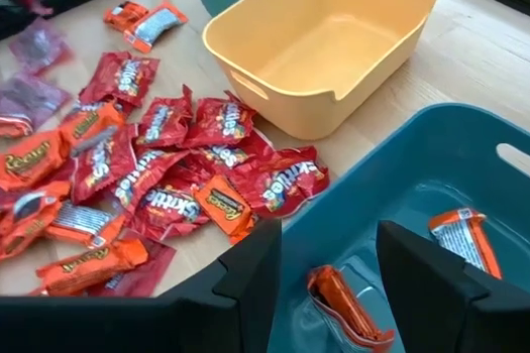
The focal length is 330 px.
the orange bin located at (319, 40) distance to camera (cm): 38.4
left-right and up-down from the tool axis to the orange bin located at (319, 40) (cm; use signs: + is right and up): [1.1, 6.6]
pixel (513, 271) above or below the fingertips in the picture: below
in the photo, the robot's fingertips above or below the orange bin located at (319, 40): below
